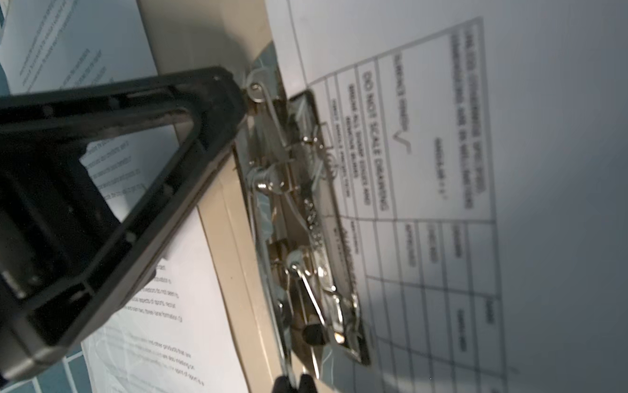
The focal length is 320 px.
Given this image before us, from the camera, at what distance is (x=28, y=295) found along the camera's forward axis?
78 mm

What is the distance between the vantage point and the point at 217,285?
0.12 meters

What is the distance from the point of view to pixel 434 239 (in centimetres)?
7.9

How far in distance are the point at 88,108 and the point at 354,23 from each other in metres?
0.07

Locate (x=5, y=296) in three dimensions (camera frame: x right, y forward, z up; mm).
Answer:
(-79, 74, -24)

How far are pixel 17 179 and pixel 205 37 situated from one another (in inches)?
2.67

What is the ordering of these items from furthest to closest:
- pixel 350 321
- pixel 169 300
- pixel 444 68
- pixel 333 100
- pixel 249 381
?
1. pixel 169 300
2. pixel 249 381
3. pixel 350 321
4. pixel 333 100
5. pixel 444 68

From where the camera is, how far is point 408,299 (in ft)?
0.30

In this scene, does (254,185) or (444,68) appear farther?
(254,185)

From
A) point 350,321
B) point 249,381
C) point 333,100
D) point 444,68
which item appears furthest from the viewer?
point 249,381

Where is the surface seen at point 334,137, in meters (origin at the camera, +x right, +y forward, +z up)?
(0.005, 0.086, 0.014)

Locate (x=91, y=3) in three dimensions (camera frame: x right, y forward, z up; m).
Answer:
(-0.096, 0.131, 0.077)

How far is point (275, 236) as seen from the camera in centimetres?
10.4

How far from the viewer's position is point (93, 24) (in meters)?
0.13

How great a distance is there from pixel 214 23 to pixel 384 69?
55 mm

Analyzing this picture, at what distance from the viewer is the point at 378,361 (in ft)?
0.34

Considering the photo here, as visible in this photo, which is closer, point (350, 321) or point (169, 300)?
point (350, 321)

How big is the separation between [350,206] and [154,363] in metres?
0.16

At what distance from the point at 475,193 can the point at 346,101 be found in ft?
0.12

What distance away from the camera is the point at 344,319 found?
4.17 inches

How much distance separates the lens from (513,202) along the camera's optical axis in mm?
64

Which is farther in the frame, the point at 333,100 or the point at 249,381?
the point at 249,381
